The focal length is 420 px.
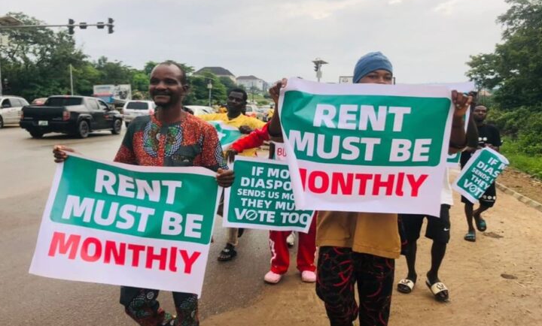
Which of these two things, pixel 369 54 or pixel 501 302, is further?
pixel 501 302

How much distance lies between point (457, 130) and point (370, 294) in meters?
1.04

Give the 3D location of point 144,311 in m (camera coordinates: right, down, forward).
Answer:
(-0.73, 0.86, 2.44)

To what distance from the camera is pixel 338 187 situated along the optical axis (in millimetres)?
2360

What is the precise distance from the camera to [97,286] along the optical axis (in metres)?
3.74

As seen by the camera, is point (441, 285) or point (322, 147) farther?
point (441, 285)

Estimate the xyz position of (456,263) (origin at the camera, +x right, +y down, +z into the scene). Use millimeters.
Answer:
(2035, 1101, 4646)

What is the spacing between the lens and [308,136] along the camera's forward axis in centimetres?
239

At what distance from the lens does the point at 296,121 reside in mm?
2397

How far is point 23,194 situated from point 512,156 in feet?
50.9

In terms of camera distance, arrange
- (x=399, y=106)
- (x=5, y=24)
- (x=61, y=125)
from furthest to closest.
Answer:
(x=5, y=24), (x=61, y=125), (x=399, y=106)

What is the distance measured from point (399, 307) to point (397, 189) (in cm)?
162

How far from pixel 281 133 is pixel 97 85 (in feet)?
188

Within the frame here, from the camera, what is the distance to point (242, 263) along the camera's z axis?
451 centimetres

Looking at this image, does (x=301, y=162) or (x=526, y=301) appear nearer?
(x=301, y=162)

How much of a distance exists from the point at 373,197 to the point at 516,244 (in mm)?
4088

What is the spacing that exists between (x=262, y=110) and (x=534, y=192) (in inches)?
1326

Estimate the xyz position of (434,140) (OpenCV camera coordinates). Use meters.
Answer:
(0.91, -0.12, 2.35)

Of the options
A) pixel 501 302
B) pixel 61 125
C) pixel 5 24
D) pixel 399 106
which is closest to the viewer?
pixel 399 106

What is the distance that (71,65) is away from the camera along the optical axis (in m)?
42.5

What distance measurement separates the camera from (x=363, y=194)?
2343 mm

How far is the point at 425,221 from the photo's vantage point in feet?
20.2

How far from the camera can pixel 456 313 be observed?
3436 mm
